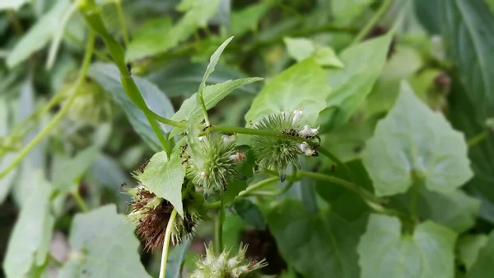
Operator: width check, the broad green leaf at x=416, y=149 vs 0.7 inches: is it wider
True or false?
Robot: True
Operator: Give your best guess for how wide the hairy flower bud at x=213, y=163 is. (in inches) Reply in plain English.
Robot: Approximately 0.5 inches.
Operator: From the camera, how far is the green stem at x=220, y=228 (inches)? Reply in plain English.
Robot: That's 7.2 inches.
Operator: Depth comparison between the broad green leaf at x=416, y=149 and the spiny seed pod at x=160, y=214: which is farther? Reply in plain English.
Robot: Looks like the broad green leaf.
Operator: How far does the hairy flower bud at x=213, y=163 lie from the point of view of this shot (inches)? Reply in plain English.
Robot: Maybe 6.6 inches.
